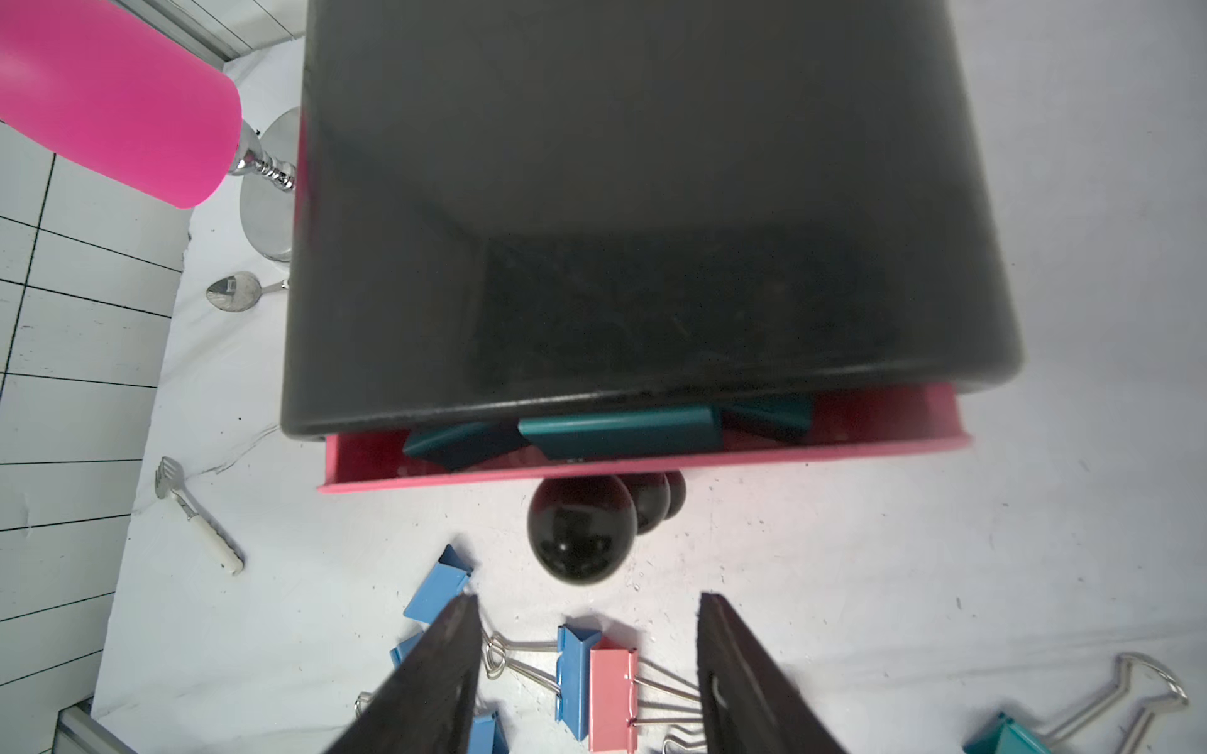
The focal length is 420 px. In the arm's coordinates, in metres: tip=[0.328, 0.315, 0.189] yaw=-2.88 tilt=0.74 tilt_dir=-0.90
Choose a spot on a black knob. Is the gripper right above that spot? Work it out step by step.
Black knob: at (580, 526)
Where the gripper would land: (689, 528)
Gap right in the picture ≈ -0.007 m
Gap up in the picture ≈ 0.017 m
Picture right, in the arm's axes = (cos(yaw), sin(yaw)) = (cos(-2.88), sin(-2.88)) = (-0.966, -0.259)
Picture up, in the arm's axes = (-sin(yaw), cos(yaw)) = (0.259, -0.966)
Move = gap right × picture right + gap up × picture up = -0.007 × (-0.966, -0.259) + 0.017 × (0.259, -0.966) = (0.011, -0.015) m
Goal = tip + move = (0.328, 0.315) + (0.011, -0.015) = (0.339, 0.300) m
Length of the move = √(0.011² + (-0.015)²) = 0.019 m
Lined up (within 0.02 m)? 0.019 < 0.02, so yes
